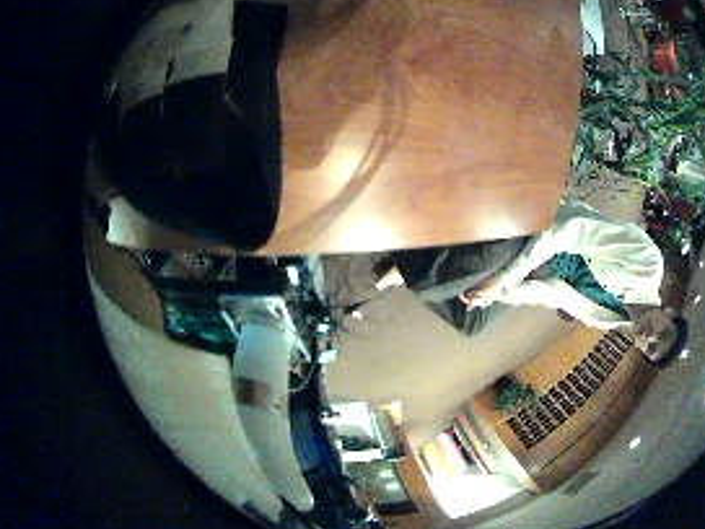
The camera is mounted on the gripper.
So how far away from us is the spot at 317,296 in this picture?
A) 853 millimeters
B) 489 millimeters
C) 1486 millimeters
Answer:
A) 853 millimeters
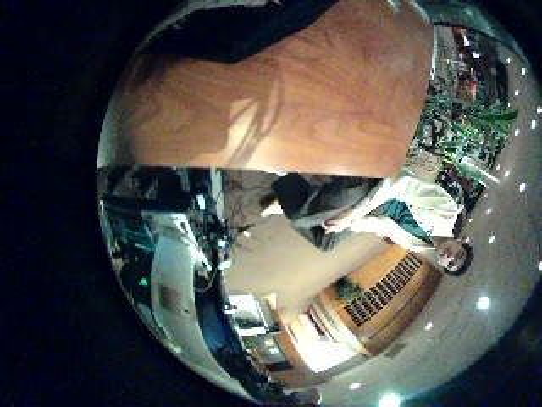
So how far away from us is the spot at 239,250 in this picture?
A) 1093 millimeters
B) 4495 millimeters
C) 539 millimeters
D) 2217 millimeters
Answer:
A) 1093 millimeters
